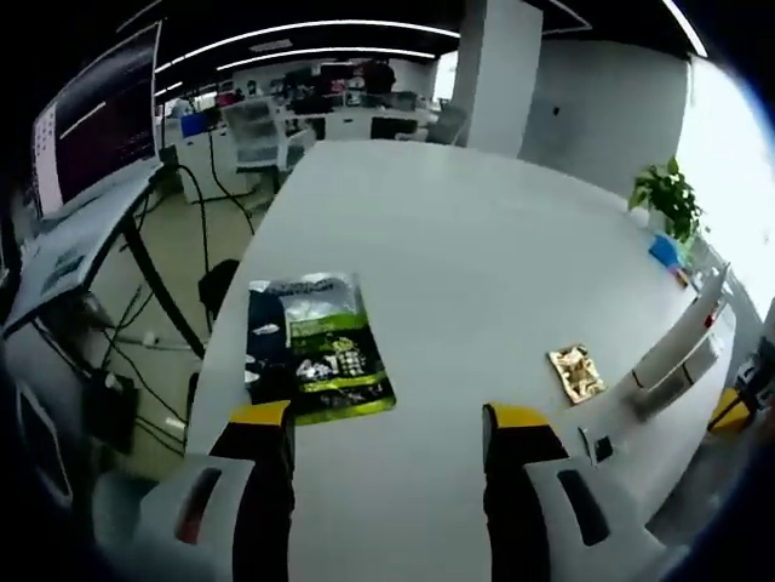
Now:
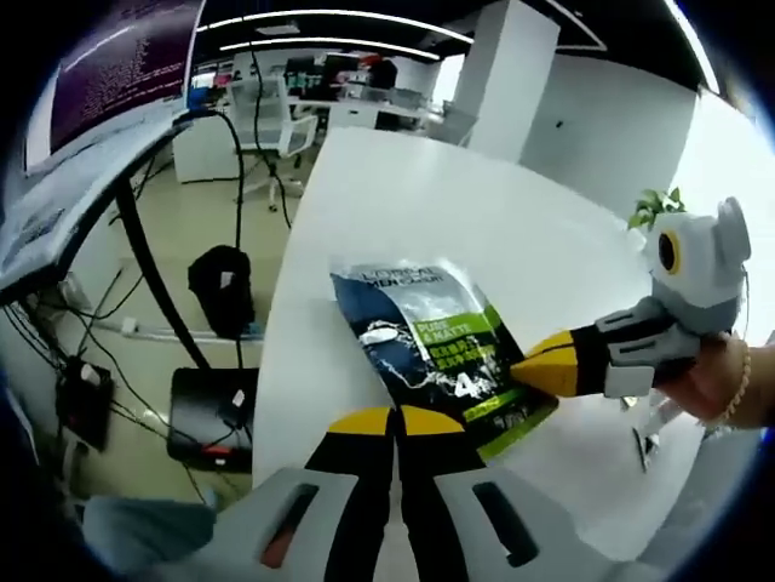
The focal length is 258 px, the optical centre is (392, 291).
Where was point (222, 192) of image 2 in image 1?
[228, 209]
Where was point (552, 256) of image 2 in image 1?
[504, 244]
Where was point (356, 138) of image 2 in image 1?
[333, 151]
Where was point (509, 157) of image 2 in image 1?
[507, 149]
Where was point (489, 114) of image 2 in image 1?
[485, 108]
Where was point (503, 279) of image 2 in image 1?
[425, 272]
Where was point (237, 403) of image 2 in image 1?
hidden
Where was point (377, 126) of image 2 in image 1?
[372, 132]
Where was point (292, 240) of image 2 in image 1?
[245, 256]
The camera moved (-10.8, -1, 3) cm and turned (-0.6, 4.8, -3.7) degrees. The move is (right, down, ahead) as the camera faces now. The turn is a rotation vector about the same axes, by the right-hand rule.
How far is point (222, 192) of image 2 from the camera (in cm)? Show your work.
Match in image 1: (228, 209)
Lens distortion: too large to triangulate
Depth by eye ≈ 179.9 cm
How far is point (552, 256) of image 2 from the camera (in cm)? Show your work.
Match in image 1: (504, 244)
Lens distortion: too large to triangulate
Depth by eye ≈ 35.1 cm
